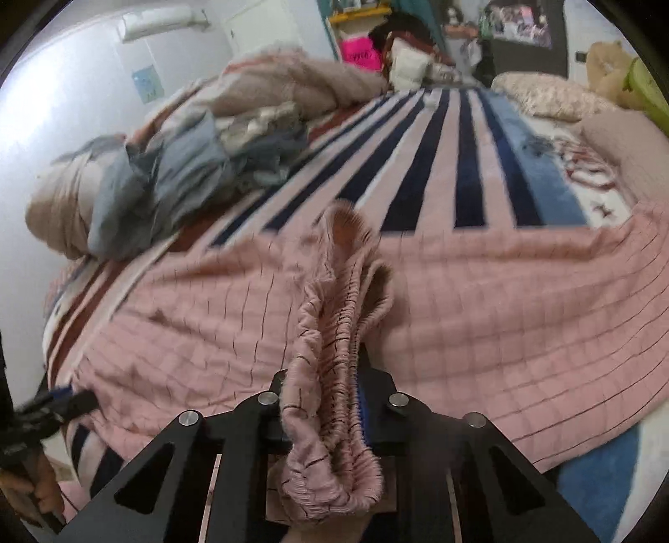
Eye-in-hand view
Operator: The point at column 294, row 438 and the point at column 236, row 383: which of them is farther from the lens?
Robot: the point at column 236, row 383
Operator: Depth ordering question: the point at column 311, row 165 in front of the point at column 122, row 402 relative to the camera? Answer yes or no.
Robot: no
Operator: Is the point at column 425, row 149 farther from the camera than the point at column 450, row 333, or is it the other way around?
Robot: the point at column 425, row 149
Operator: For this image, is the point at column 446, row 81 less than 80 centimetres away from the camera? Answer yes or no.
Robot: no
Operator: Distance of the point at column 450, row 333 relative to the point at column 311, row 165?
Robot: ~37.7 centimetres
